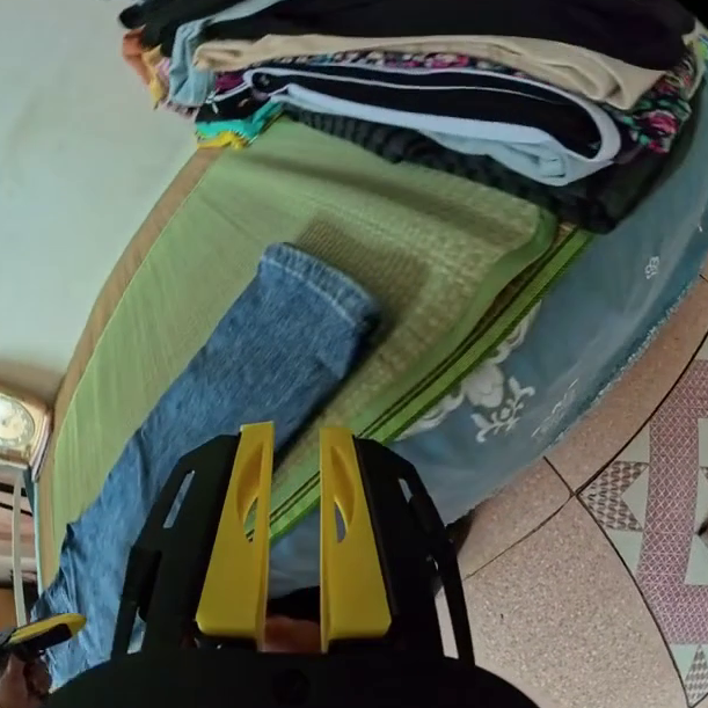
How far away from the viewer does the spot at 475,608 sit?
70.5 cm.

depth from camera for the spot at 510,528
76.6 cm.

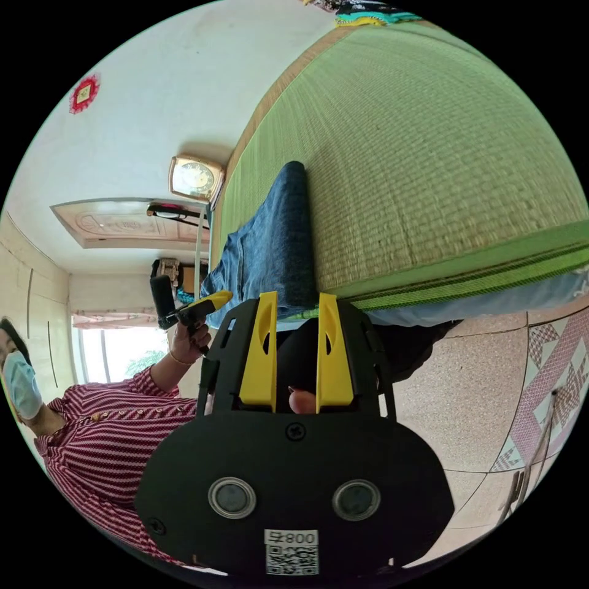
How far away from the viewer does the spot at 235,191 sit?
72.8 cm.

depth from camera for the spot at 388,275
18.5 cm.

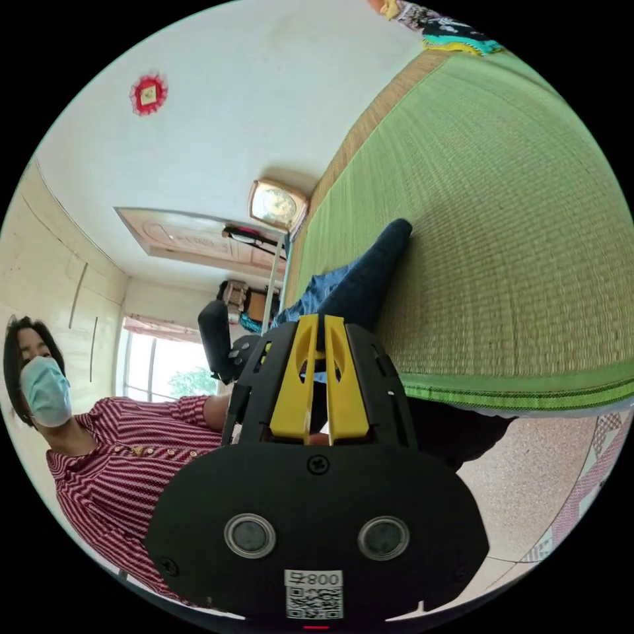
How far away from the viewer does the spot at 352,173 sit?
59.4 cm.

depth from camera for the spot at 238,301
271.8 cm.

